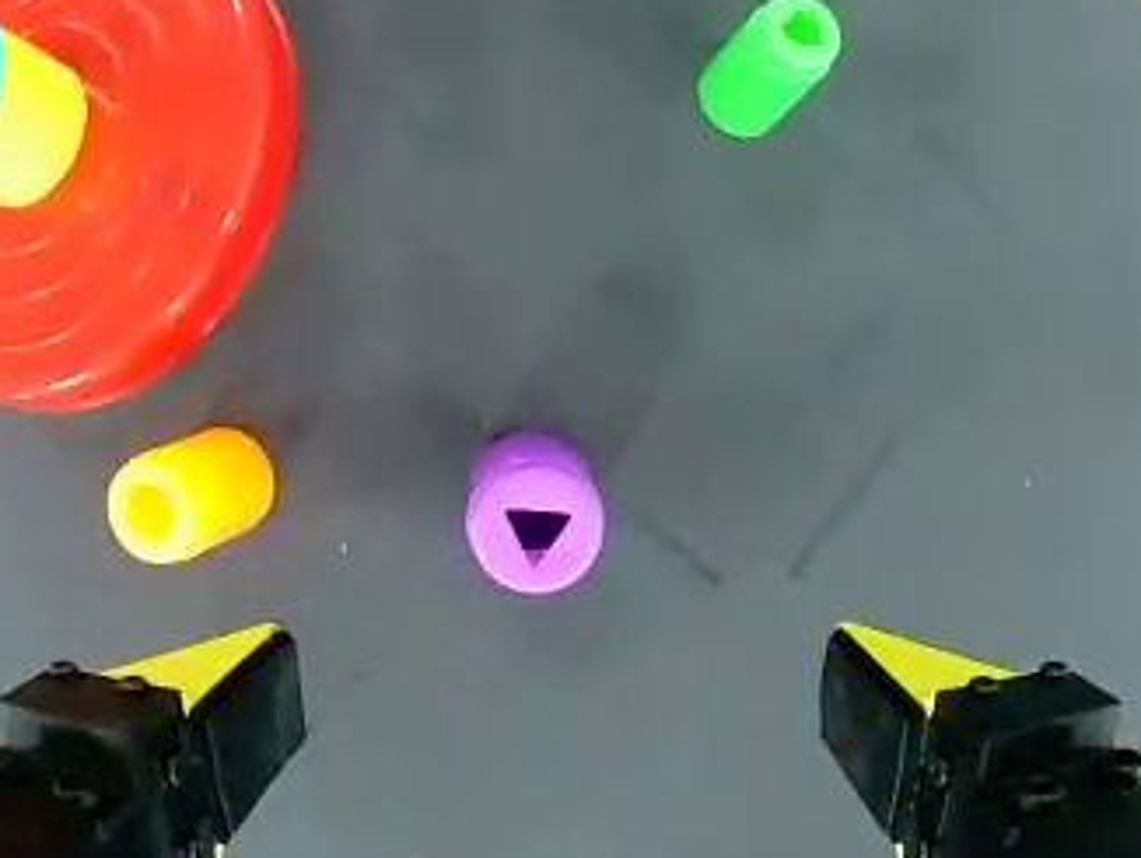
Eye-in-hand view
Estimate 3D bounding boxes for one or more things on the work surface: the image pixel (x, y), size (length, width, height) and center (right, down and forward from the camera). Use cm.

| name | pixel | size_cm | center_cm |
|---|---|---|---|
| purple cylinder | [533, 513] | [3.4, 3.0, 5.3] | [-1.0, 1.9, 19.2] |

